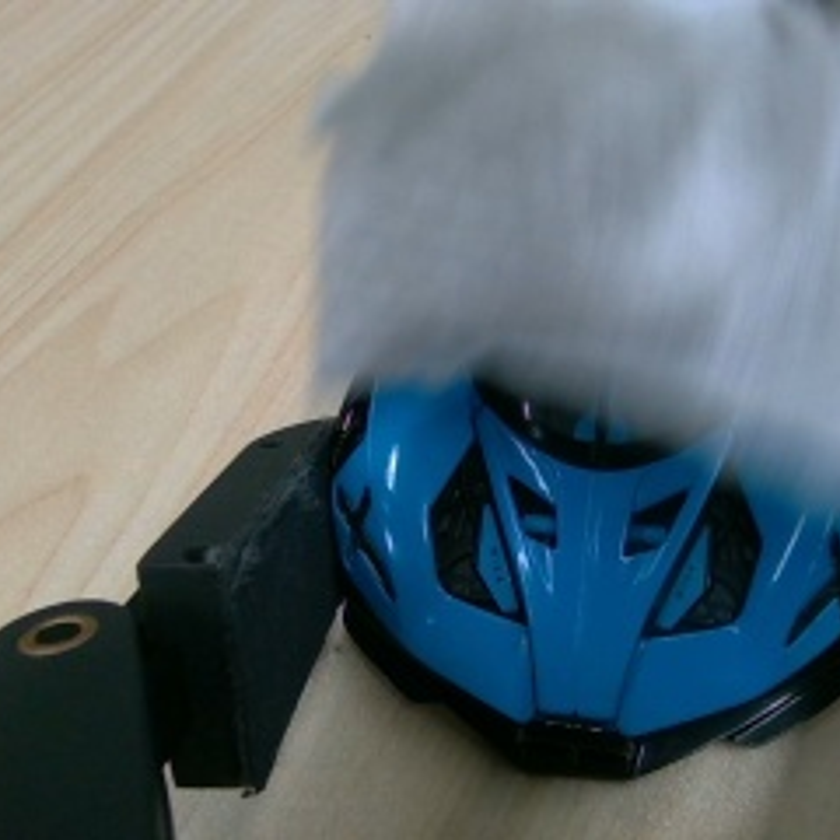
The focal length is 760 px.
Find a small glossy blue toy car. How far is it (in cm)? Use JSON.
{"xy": [610, 596], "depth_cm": 7.5}
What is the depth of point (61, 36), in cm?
18.3
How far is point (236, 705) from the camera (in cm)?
6.6
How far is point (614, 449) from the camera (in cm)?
8.0
